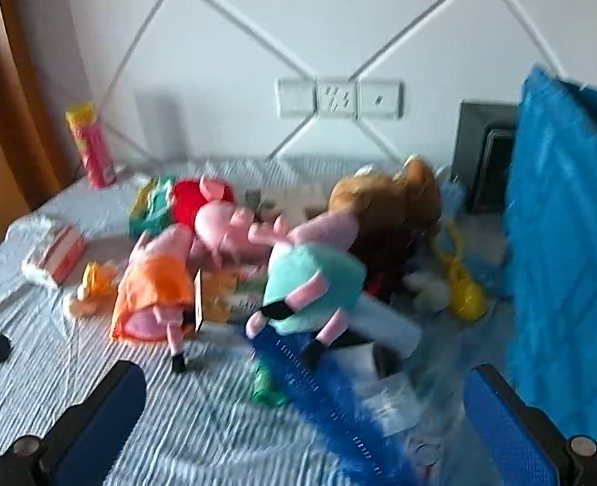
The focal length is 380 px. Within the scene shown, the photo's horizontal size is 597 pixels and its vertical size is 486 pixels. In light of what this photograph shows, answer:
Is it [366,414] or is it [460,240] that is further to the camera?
[460,240]

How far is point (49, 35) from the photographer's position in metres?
0.70

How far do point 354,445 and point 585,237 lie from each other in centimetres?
26.5

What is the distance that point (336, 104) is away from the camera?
0.76 metres

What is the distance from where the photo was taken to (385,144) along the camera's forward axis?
802mm

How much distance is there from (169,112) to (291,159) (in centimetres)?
31.0

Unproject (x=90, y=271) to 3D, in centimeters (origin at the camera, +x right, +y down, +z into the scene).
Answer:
(-31.0, 4.0, 51.0)

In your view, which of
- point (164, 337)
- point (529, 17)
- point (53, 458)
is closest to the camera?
point (53, 458)

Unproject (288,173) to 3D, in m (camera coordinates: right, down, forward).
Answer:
(-0.021, -0.144, 0.790)

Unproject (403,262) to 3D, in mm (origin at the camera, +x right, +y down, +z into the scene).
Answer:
(144, 26, 508)

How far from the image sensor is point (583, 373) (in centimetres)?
17.8

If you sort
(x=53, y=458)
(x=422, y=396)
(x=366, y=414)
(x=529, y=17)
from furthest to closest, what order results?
1. (x=529, y=17)
2. (x=422, y=396)
3. (x=366, y=414)
4. (x=53, y=458)

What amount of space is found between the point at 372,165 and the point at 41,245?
0.68 meters

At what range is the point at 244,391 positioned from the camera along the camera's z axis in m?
0.42

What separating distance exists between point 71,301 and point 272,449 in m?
0.37

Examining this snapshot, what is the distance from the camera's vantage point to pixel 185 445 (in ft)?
1.23

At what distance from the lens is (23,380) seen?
439 millimetres

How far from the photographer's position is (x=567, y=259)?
0.24m

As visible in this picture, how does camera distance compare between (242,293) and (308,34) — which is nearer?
(242,293)

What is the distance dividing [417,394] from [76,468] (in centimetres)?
40.3

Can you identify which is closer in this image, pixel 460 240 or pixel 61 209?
pixel 460 240

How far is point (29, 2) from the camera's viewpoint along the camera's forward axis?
0.64 meters

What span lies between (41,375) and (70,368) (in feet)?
0.18
